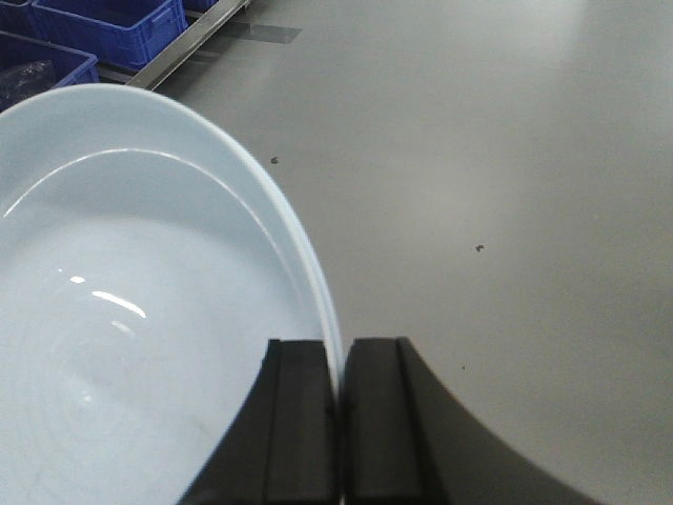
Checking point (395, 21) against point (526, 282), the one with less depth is point (526, 282).
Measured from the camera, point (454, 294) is 1.3 m away.
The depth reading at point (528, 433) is 1.1 m.
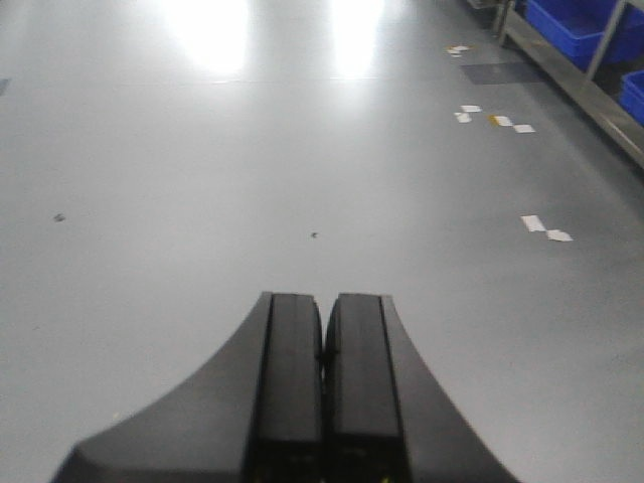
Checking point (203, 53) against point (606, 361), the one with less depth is point (606, 361).
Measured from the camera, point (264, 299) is 0.1 m away.
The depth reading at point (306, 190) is 1.6 m.
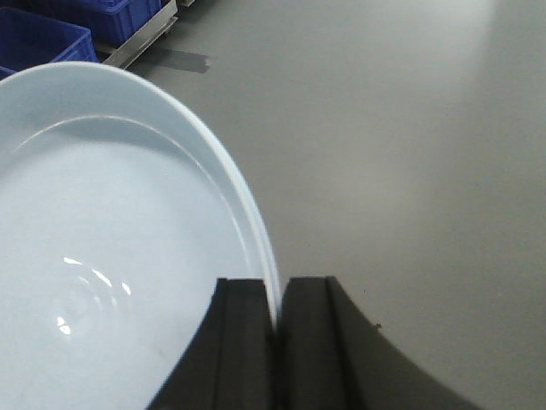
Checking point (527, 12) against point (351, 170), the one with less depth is point (351, 170).
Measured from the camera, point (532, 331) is 1.1 m away.
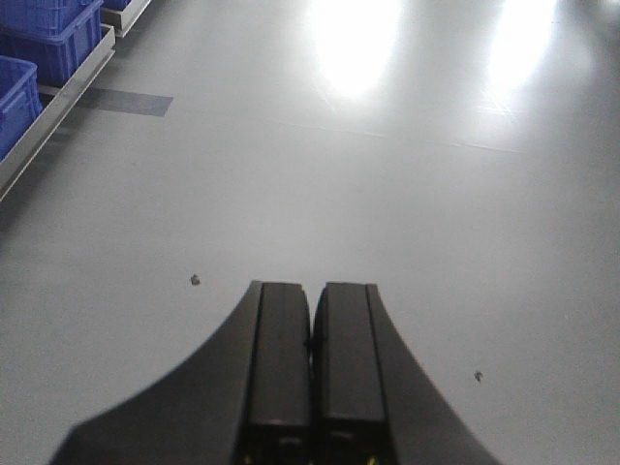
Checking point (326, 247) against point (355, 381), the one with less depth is point (355, 381).
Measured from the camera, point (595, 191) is 1.6 m away.
